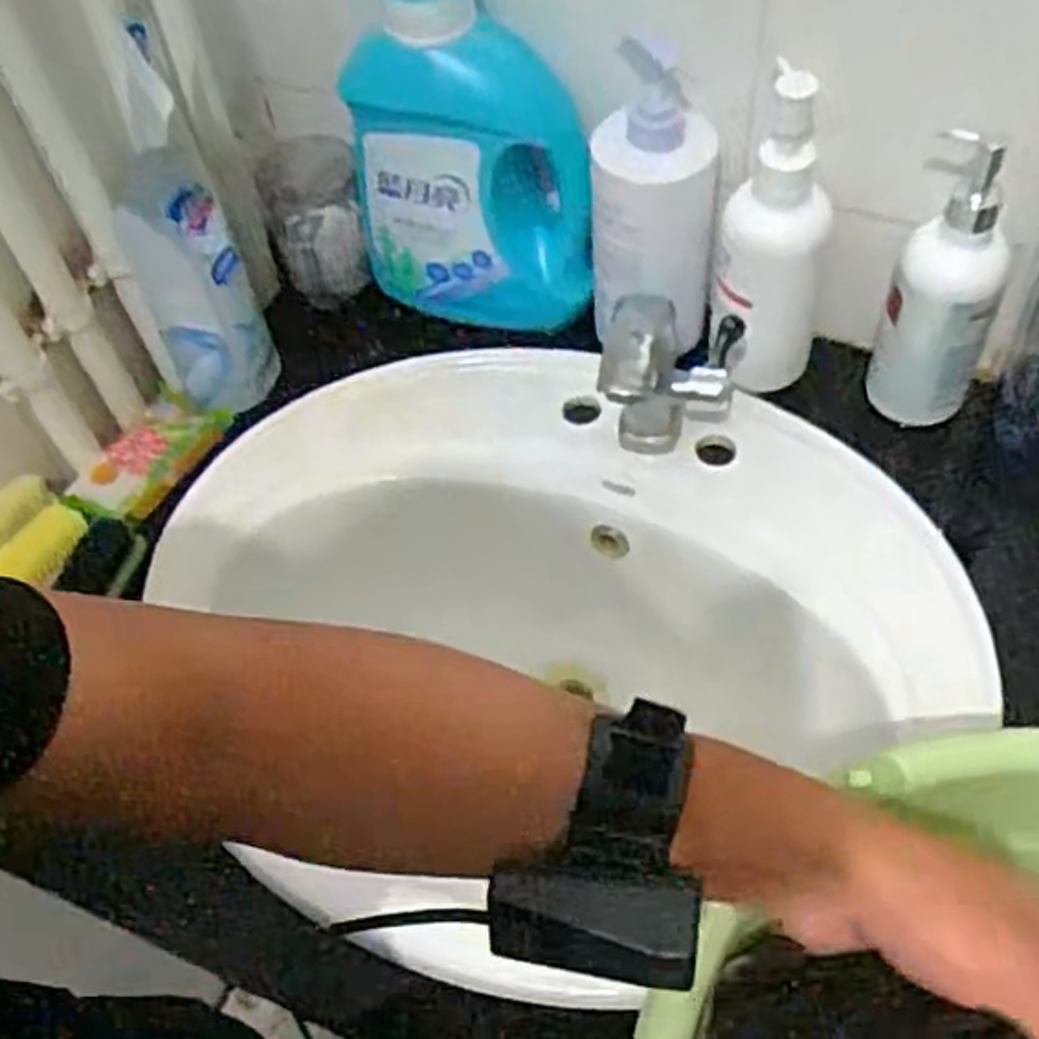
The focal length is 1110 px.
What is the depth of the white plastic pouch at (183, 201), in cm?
73.8
